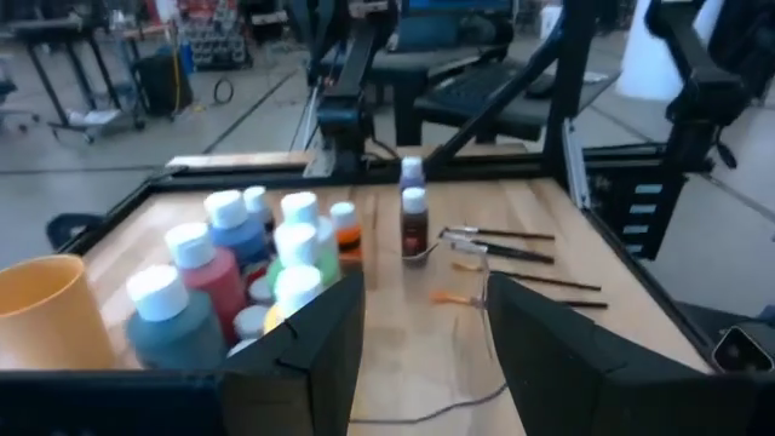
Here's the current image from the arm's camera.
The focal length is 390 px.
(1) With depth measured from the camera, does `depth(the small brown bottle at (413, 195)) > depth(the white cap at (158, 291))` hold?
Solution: Yes
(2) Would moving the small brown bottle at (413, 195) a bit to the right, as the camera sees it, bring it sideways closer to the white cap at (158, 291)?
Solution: No
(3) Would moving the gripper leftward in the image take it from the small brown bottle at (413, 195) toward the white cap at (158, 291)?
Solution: Yes
